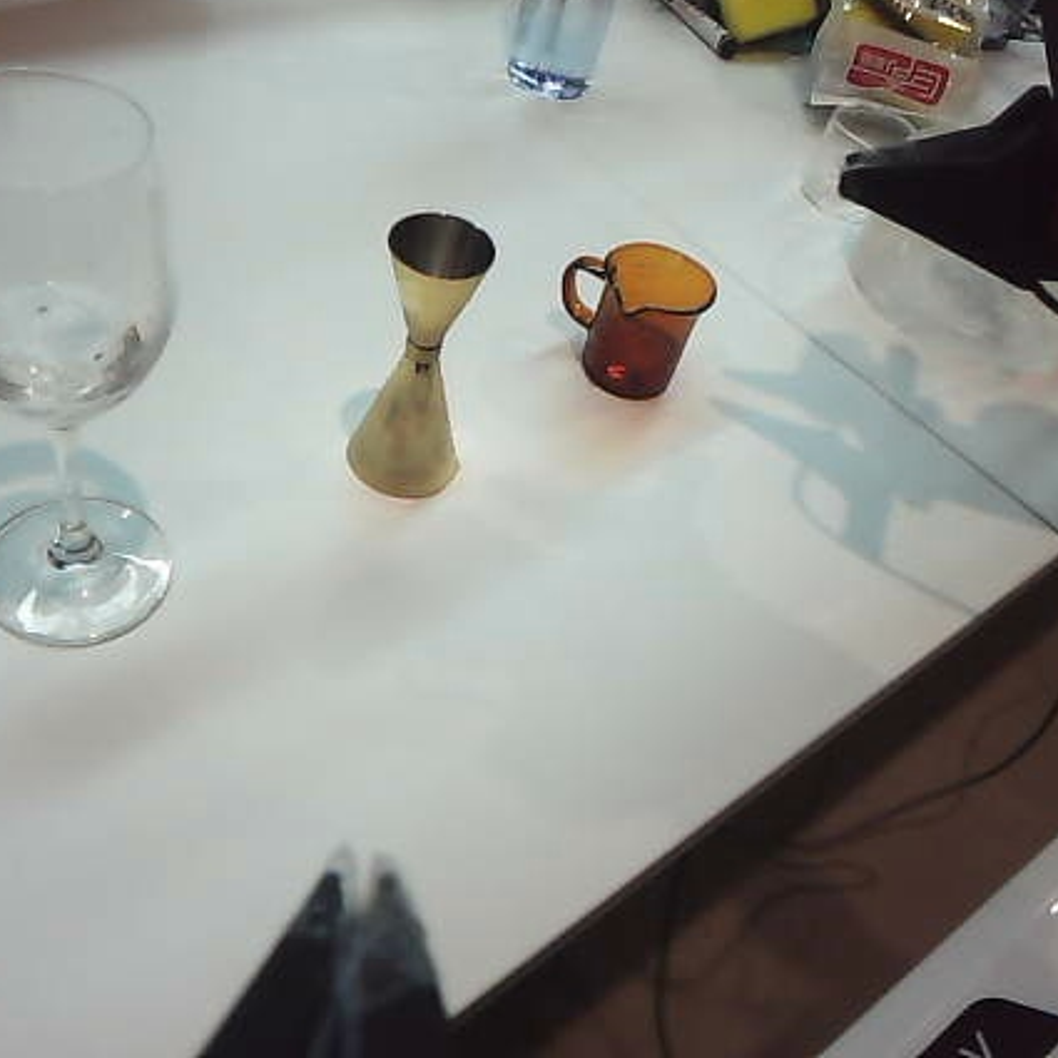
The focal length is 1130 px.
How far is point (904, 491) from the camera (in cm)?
58.8
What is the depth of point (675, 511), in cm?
54.7
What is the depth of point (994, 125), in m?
0.463
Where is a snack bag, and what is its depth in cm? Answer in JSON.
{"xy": [907, 23], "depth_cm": 83.6}
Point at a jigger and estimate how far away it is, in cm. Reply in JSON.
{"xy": [404, 454], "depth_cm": 51.0}
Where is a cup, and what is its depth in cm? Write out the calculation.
Position in the image: (658, 287)
Opposite edges: (591, 374), (661, 245)
Span in pixels = √((661 − 591)² + (374 − 245)²) = 147 px
True span ≈ 7.7 cm
Depth = focal length × true span ÷ span in pixels = 1130 × 7.7 ÷ 147 = 59.2 cm
